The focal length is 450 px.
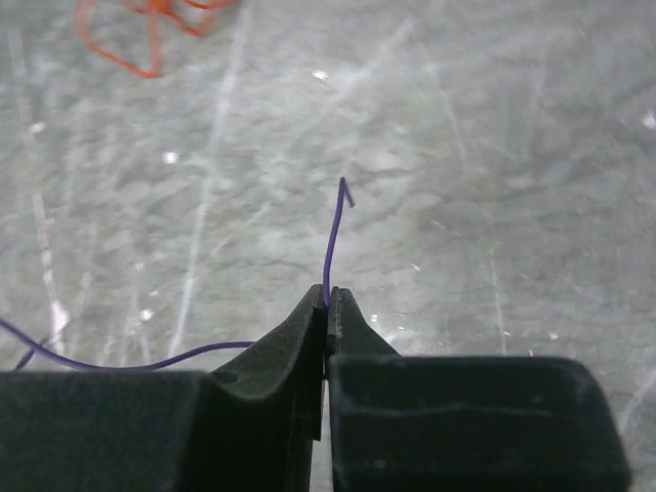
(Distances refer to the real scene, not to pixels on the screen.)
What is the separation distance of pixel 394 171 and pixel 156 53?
150 millimetres

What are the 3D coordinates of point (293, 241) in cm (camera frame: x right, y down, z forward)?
(-1.7, -0.2, 22.1)

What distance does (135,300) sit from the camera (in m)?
0.272

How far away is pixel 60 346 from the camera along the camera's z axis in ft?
1.008

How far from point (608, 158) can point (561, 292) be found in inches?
2.13

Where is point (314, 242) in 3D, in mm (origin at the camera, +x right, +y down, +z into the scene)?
(-6, -2, 217)

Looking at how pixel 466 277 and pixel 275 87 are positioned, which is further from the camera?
pixel 275 87

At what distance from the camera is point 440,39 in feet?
0.594

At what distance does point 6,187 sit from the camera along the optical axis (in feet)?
1.022

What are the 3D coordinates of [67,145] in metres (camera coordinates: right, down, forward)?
(-0.162, -0.063, 0.281)

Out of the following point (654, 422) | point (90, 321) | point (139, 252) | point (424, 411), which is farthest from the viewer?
point (90, 321)

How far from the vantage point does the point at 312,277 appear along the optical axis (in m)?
0.219

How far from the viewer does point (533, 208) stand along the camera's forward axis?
173 millimetres

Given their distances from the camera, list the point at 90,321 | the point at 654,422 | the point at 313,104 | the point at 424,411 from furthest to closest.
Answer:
the point at 90,321, the point at 313,104, the point at 654,422, the point at 424,411

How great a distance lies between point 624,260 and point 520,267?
0.122 ft

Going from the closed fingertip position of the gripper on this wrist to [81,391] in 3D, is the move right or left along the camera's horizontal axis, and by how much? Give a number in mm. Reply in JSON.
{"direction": "left", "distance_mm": 20}

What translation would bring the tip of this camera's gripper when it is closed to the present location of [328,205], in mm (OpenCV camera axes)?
(-1, -37, 62)

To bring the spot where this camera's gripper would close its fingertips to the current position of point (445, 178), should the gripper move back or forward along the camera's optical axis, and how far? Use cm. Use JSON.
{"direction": "forward", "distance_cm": 3.7}

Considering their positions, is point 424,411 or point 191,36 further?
point 191,36

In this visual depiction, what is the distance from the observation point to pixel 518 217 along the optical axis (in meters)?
0.176

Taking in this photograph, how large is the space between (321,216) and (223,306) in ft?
0.254

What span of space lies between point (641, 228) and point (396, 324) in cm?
10.5

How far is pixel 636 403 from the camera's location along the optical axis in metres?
0.165

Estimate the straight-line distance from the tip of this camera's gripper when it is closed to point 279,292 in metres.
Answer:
0.083

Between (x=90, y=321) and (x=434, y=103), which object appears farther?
(x=90, y=321)

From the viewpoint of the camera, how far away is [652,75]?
15.2 centimetres

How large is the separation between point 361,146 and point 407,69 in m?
0.038
